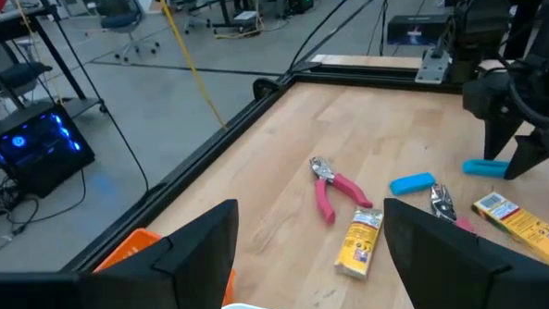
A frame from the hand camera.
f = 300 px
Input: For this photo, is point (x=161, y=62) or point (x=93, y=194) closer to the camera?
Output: Point (x=93, y=194).
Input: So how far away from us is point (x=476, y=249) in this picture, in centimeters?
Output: 6.6 cm.
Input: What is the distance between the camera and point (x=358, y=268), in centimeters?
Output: 31.7 cm.
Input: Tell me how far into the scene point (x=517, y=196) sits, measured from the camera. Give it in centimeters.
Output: 36.7 cm.
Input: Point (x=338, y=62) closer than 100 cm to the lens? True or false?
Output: True.
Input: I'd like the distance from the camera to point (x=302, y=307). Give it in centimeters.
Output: 31.2 cm.
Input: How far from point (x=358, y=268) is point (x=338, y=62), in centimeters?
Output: 61.5 cm.
